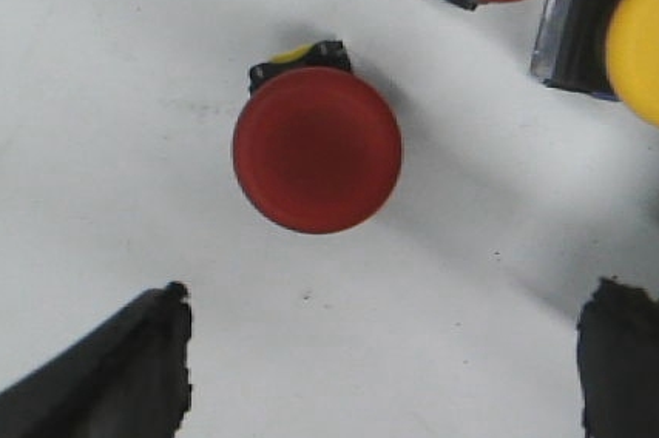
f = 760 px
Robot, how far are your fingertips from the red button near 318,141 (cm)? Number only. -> 6.8
